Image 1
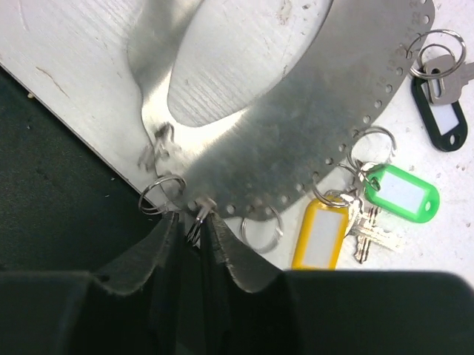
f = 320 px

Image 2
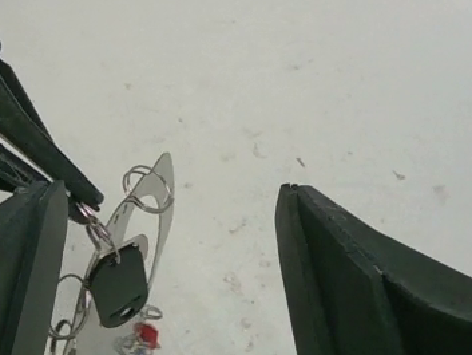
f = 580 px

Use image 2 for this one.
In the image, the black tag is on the left.
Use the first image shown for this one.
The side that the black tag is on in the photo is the right.
